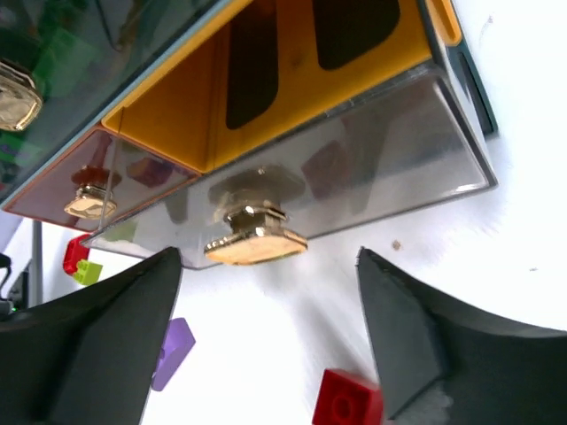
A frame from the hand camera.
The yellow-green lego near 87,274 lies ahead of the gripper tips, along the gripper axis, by 15.5 cm.
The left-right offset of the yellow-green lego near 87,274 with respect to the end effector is 26.4 cm left.
